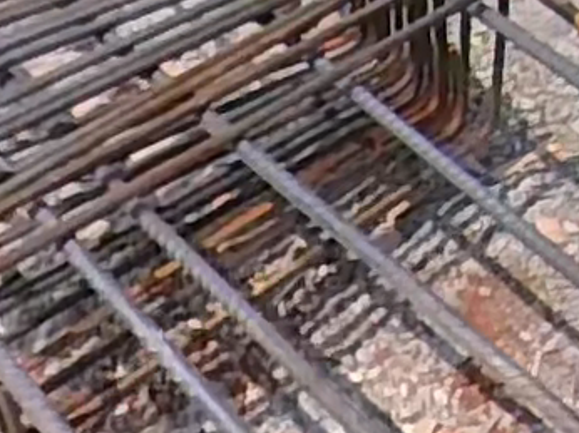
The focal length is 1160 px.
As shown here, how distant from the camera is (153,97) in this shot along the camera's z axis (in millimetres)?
597

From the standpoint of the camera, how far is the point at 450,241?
0.76 m

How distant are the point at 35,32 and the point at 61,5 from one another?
0.03 m

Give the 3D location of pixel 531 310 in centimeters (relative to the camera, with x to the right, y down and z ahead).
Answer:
(15.1, 5.9, 71.2)

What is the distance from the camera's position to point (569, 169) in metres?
0.78

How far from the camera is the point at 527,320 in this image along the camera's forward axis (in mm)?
708

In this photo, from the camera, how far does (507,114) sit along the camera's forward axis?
0.82m

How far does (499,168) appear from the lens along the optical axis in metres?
0.79

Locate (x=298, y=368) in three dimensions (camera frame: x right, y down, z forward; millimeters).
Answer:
(4, 64, 489)

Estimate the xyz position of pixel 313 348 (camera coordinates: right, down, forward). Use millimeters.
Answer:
(15, 83, 722)

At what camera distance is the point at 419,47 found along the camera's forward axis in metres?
0.74

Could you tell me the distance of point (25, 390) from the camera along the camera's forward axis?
19.73 inches

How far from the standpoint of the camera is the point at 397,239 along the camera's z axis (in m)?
0.77
